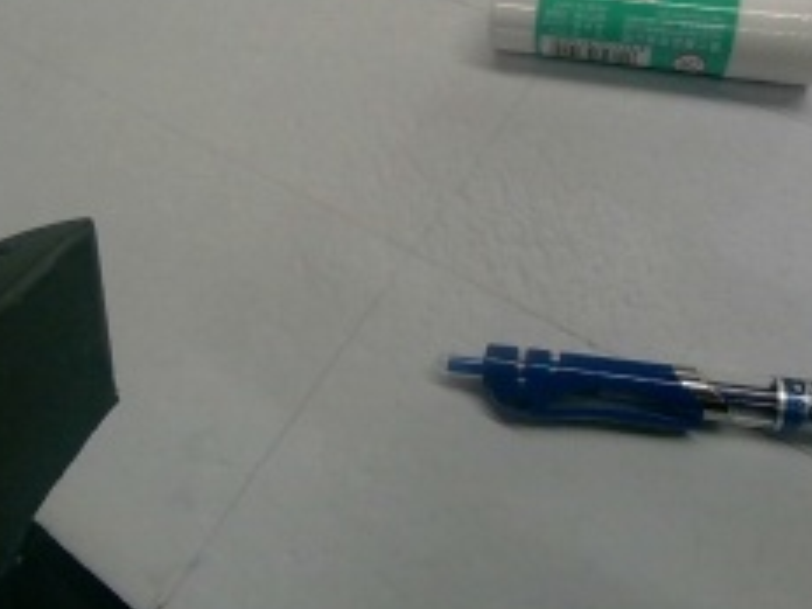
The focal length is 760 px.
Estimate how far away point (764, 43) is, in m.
0.216
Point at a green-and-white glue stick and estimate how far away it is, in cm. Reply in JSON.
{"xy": [663, 26], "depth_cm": 22.3}
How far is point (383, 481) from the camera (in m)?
0.183
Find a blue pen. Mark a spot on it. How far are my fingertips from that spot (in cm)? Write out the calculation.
Where the fingertips would meet: at (468, 243), depth ~ 11.2 cm
Blue pen: at (596, 386), depth ~ 18.0 cm
Forward = object depth - fingertip depth = 18.0 - 11.2 = 6.8 cm
Right of the fingertips ~ 3.6 cm
Down from the fingertips ~ 3.8 cm
Total distance = sqrt(forward**2 + right**2 + down**2) = sqrt(6.8**2 + 3.6**2 + 3.8**2) = 8.6 cm
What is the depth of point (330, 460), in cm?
18.7
